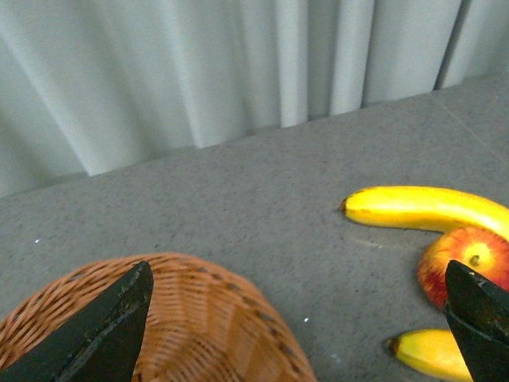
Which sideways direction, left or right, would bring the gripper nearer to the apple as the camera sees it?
right
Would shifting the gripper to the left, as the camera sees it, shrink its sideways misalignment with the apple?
no
